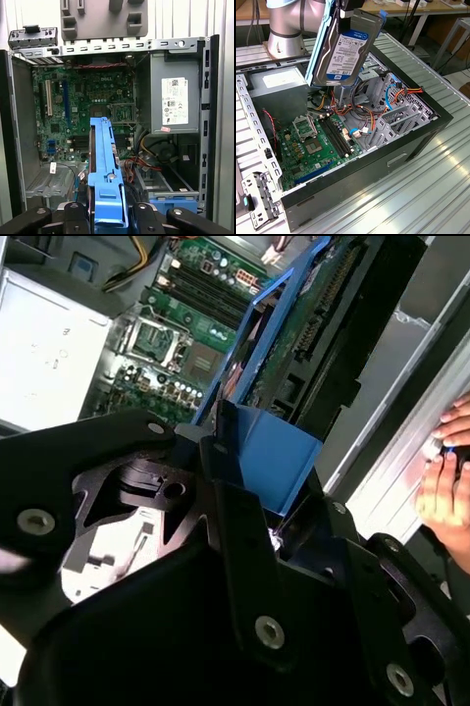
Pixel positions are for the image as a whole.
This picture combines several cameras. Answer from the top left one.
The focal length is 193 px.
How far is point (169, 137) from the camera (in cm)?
47.8
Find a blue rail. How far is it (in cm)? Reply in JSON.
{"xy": [105, 156], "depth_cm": 17.1}
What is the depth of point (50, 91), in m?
0.462
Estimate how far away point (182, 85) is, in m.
0.317
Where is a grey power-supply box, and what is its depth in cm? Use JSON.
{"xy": [174, 97], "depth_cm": 32.1}
